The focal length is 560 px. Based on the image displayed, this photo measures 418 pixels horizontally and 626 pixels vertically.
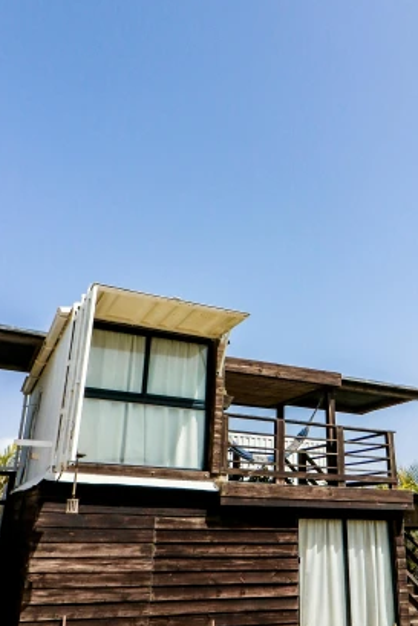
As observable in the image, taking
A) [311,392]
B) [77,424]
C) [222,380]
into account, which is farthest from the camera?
[311,392]

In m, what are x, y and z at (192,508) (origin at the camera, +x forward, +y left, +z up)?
(10.26, 0.28, -3.66)

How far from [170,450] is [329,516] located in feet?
12.7

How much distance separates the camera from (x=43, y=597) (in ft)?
29.0

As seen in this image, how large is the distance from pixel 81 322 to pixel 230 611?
583 centimetres

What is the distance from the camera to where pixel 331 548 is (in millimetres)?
11451

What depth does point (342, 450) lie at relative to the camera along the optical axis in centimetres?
1207

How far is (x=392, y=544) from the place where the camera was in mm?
11875

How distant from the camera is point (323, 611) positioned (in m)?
11.0

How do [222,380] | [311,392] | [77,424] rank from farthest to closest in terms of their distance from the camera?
[311,392]
[222,380]
[77,424]

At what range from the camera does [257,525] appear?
10.7m

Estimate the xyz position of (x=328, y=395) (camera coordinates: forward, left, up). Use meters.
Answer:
(12.93, -2.83, -2.04)

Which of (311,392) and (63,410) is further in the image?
(311,392)

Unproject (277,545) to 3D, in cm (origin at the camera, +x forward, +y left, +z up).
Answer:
(1071, -136, -460)

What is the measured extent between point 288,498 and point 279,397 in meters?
4.49

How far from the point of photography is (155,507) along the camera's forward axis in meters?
9.99

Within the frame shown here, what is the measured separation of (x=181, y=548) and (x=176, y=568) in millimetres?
331

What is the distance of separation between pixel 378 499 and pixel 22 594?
7.02 metres

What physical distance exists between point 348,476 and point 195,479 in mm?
3485

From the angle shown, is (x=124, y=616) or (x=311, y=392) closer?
(x=124, y=616)

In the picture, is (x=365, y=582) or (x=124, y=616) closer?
(x=124, y=616)

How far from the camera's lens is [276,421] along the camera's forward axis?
37.0 ft

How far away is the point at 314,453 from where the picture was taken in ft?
43.1
